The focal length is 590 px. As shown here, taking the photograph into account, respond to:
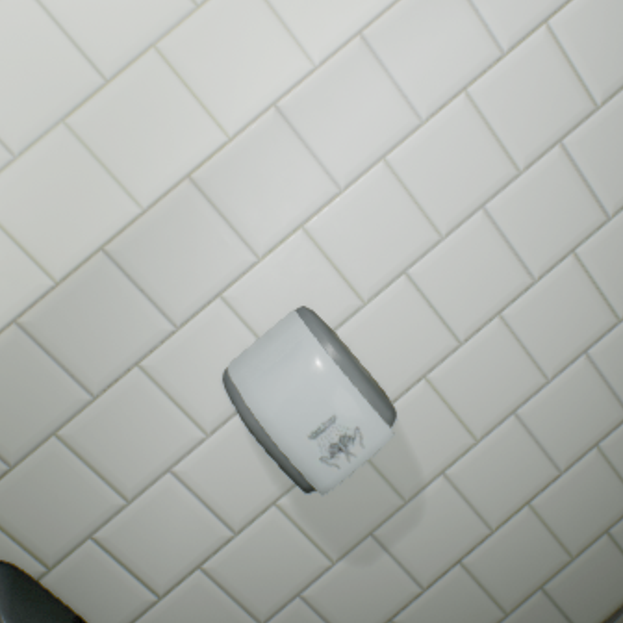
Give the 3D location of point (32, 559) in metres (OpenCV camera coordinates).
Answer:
(-0.67, 0.59, 1.47)

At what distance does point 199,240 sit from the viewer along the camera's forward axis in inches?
53.2

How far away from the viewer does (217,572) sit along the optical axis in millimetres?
1557

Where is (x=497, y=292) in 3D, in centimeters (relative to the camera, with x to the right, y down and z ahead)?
(48, -5, 150)

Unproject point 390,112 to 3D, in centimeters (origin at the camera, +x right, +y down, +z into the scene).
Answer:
(18, -46, 135)

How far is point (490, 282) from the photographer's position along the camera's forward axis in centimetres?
149

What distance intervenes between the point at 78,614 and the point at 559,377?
1370 millimetres

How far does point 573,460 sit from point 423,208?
0.84 meters

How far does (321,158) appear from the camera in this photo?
1351mm

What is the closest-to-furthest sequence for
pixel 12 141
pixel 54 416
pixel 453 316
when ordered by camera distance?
1. pixel 12 141
2. pixel 54 416
3. pixel 453 316

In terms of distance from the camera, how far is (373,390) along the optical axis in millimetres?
1296

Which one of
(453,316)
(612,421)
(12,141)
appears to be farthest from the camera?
(612,421)

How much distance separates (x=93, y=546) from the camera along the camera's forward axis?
4.87 ft

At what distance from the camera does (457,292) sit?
58.3 inches

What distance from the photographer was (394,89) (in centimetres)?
134

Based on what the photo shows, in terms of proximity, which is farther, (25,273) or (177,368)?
(177,368)

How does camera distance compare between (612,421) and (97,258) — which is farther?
(612,421)

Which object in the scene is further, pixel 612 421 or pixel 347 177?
pixel 612 421

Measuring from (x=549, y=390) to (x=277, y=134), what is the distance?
978 mm

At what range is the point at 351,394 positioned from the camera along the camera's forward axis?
1.27 m

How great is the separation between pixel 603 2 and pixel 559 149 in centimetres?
35

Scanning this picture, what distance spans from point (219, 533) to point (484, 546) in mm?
733

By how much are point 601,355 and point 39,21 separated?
1564 mm
